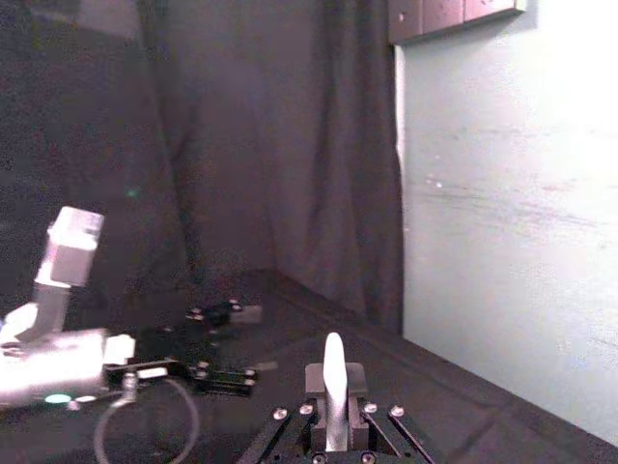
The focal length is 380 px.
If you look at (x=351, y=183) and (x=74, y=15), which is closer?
(x=74, y=15)

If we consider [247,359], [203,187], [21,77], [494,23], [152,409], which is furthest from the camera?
[203,187]

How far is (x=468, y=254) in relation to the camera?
79.8cm

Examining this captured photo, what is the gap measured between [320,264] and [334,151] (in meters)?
0.273

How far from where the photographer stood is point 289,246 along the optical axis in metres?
0.908

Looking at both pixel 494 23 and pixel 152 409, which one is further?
pixel 494 23

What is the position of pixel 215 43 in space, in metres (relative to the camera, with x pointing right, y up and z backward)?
(-0.180, 0.367, -0.735)

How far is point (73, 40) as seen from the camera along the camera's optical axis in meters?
0.633

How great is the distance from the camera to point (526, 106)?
648mm

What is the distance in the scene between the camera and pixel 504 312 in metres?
0.757

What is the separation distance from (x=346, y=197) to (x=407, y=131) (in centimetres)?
20.2

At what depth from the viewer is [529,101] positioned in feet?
2.107

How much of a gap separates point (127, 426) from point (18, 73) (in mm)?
579

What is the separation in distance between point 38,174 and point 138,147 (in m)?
0.173

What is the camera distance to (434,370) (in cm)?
49.0

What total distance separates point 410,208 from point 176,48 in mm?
599

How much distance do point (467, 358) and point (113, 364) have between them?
75.8 centimetres

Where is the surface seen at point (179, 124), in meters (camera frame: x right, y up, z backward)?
(-0.255, 0.214, -0.747)

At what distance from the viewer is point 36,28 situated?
0.610 m

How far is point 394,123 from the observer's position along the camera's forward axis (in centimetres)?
85.2

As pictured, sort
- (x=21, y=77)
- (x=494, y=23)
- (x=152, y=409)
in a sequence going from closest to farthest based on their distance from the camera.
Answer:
(x=152, y=409)
(x=21, y=77)
(x=494, y=23)

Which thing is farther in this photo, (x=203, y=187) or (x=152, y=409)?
(x=203, y=187)

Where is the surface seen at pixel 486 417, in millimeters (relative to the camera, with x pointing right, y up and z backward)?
(193, -200, -408)
